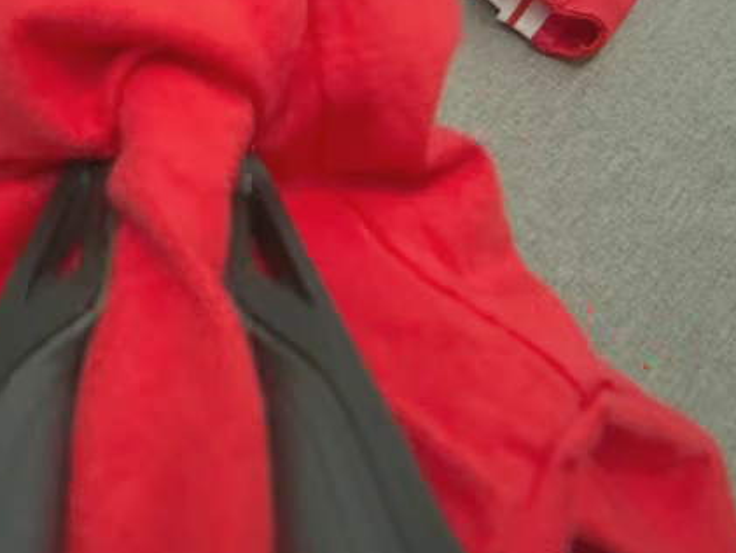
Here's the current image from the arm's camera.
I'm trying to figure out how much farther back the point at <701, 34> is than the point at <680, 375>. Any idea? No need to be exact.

10 centimetres

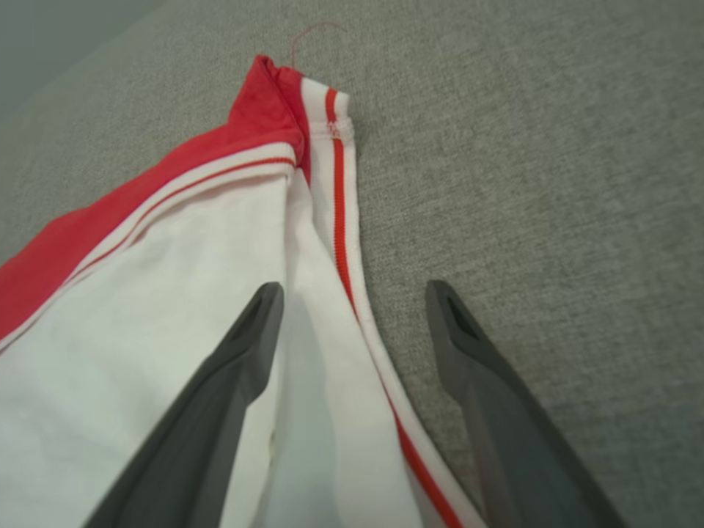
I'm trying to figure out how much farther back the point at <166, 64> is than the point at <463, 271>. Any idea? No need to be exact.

10 centimetres

